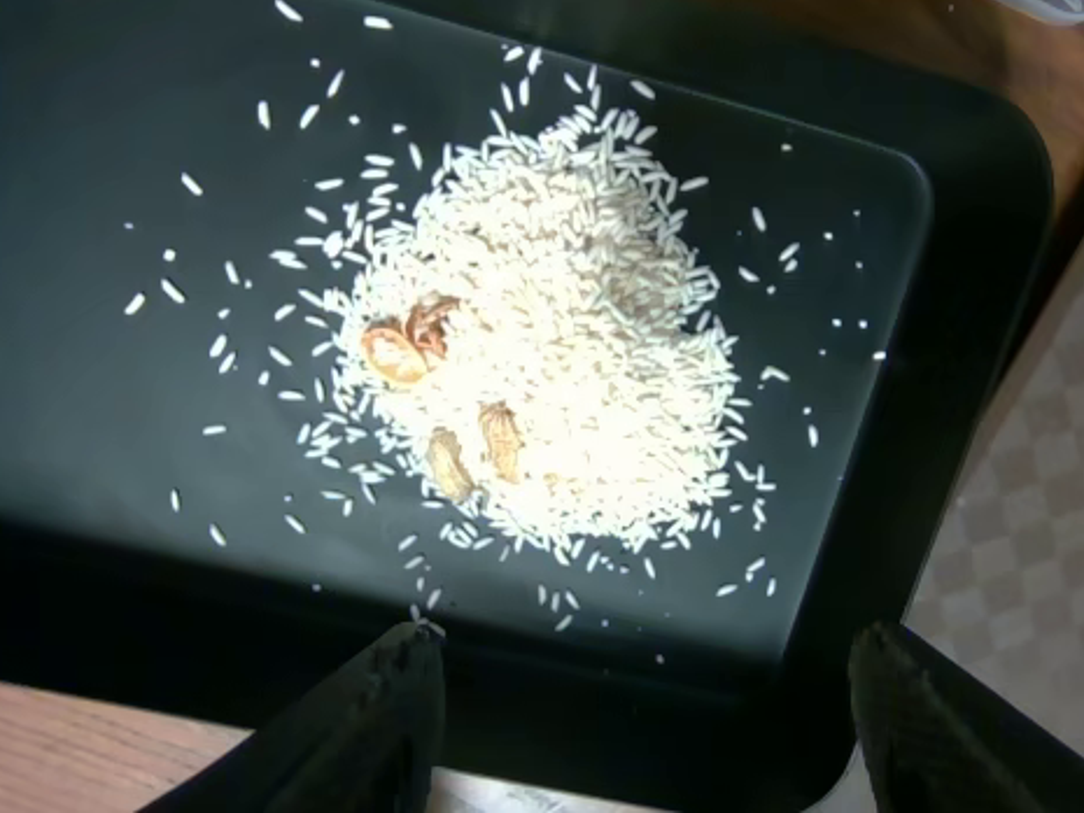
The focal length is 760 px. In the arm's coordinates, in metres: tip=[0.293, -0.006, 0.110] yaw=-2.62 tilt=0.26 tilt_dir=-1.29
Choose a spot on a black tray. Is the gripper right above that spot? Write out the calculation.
Black tray: at (80, 595)
Spot straight below the gripper: (613, 439)
Error right in the picture ~ -0.145 m
Error up in the picture ~ -0.044 m
Picture right, in the arm's axes = (cos(yaw), sin(yaw)) = (cos(-2.62), sin(-2.62)) = (-0.867, -0.498)
Picture up, in the arm's axes = (-sin(yaw), cos(yaw)) = (0.498, -0.867)
Move = error right * picture right + error up * picture up = -0.145 * (-0.867, -0.498) + (-0.044) * (0.498, -0.867) = (0.104, 0.110) m
New position = tip + move = (0.293, -0.006) + (0.104, 0.110) = (0.397, 0.104) m
Distance to move = sqrt(0.104**2 + 0.110**2) = 0.151 m
Lined up (within 0.02 m)? 0.151 >= 0.02, so no
